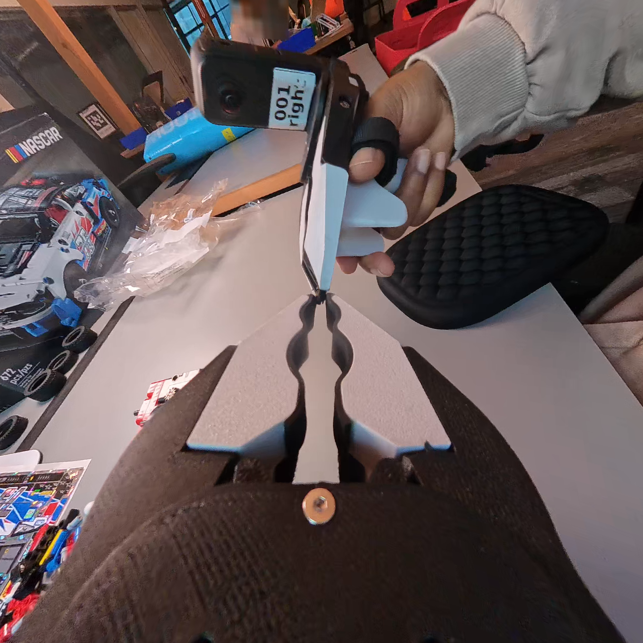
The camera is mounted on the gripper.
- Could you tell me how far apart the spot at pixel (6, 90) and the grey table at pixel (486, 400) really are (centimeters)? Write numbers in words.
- Five hundred eighty-two centimetres.
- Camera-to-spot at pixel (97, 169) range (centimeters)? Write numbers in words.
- Fifty-one centimetres.
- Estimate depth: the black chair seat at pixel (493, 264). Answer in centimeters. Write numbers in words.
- Twenty-two centimetres.
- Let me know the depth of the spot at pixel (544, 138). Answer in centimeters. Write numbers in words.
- One hundred forty-nine centimetres.
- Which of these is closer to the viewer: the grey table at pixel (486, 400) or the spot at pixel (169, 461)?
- The spot at pixel (169, 461).
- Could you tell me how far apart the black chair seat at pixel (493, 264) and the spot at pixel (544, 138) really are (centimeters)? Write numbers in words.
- One hundred ninety-three centimetres.
